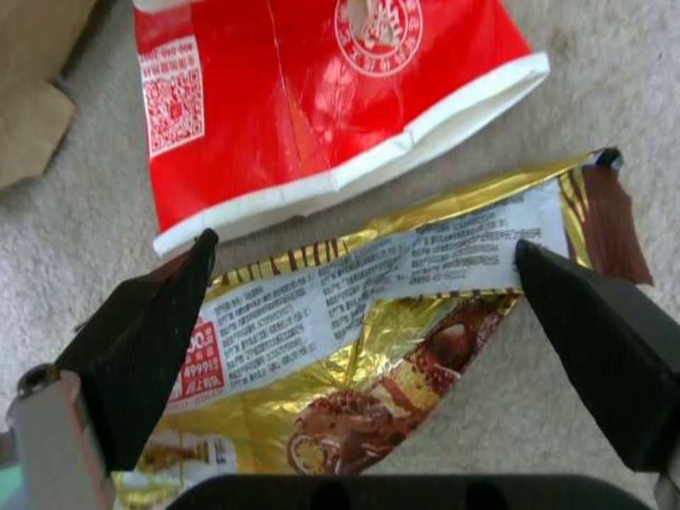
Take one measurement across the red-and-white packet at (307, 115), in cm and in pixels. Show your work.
Actual size: about 16.6 cm
Edge pixels: (146, 129), (524, 97)
Size in pixels = sqrt((524 - 146)^2 + (129 - 97)^2) = 379 px
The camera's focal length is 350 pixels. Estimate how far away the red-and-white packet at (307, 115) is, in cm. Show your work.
Distance = focal length * actual size / size in pixels = 350 * 16.6 / 379 = 15.3 cm
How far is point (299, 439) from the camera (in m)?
0.142
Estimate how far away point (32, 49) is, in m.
0.159
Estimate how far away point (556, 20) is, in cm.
15.6
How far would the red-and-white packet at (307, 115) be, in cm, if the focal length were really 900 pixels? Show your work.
Distance = focal length * actual size / size in pixels = 900 * 16.6 / 379 = 39.4 cm
